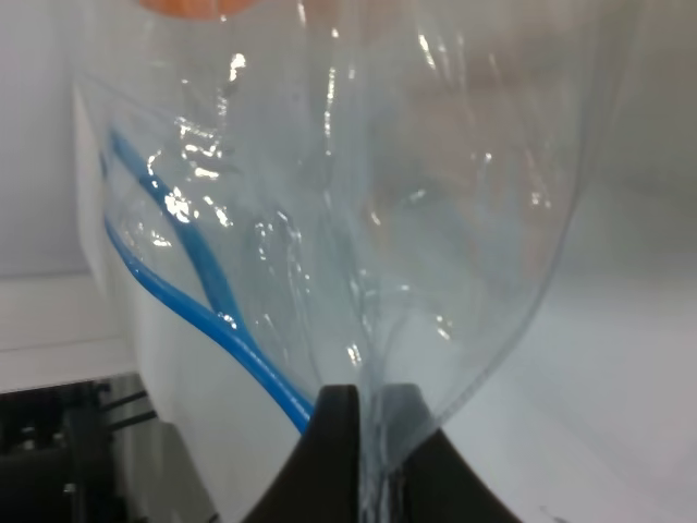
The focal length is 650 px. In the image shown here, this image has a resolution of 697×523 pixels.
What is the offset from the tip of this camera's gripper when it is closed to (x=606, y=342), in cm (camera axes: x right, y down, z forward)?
(5.7, -1.2, 3.7)

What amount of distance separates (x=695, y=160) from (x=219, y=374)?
32.6cm

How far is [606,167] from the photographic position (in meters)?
0.16

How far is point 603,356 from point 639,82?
0.06 metres

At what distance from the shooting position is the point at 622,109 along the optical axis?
0.15 meters

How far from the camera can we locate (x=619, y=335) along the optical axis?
0.15m

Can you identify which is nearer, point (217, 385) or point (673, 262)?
point (673, 262)

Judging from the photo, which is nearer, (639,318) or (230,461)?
(639,318)

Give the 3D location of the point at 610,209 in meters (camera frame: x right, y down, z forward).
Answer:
(0.062, -0.013, 0.155)

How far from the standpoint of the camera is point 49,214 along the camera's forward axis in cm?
85.7

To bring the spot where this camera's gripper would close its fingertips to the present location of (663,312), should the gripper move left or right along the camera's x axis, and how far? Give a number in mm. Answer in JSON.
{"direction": "right", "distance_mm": 64}

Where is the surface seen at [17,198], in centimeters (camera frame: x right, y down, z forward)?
(-40.7, -8.3, 82.2)

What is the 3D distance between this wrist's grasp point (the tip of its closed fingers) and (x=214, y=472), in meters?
0.34

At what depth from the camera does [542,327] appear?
6.90 inches

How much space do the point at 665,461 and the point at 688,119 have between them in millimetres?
78

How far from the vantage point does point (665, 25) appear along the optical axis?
0.469 ft

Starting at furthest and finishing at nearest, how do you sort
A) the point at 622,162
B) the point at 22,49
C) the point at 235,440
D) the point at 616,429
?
1. the point at 22,49
2. the point at 235,440
3. the point at 622,162
4. the point at 616,429

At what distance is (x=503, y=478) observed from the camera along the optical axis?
0.19 meters

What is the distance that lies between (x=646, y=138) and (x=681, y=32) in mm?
23

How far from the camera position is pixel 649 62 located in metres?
0.15

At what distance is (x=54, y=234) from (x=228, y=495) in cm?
60.1

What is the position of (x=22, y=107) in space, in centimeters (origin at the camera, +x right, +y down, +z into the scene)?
(-36.6, -17.9, 74.8)

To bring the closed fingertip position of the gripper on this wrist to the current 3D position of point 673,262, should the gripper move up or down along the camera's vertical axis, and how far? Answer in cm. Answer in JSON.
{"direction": "up", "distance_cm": 3.1}

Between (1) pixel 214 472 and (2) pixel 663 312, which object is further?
(1) pixel 214 472

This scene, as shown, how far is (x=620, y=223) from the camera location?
0.15m

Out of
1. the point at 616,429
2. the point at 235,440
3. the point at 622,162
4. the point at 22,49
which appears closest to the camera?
the point at 616,429

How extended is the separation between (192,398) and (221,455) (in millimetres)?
61
